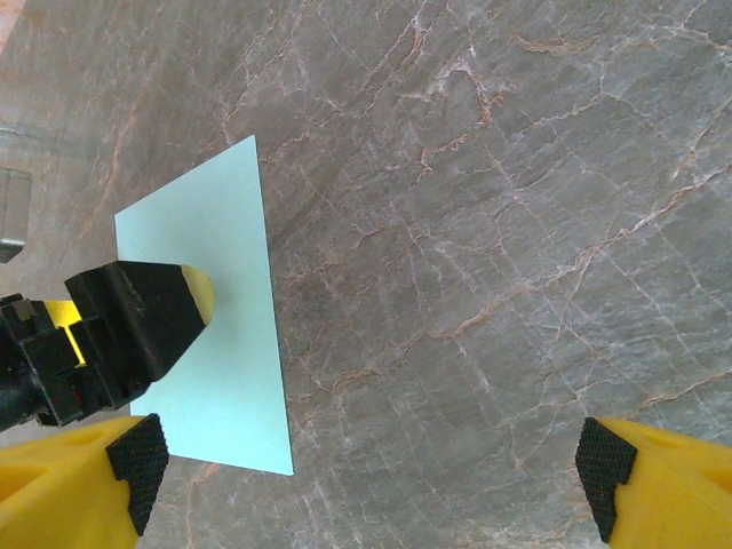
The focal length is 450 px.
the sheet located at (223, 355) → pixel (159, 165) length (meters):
0.152
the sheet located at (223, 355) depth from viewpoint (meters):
0.275
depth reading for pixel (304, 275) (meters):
0.230
